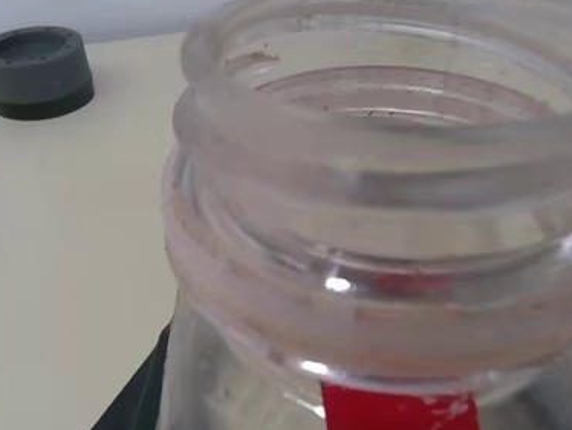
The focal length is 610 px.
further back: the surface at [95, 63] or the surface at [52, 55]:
the surface at [95, 63]
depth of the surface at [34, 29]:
39.9cm
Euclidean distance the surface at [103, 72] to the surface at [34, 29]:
5.1cm
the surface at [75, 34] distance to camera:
39.2cm
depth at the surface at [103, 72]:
42.9cm
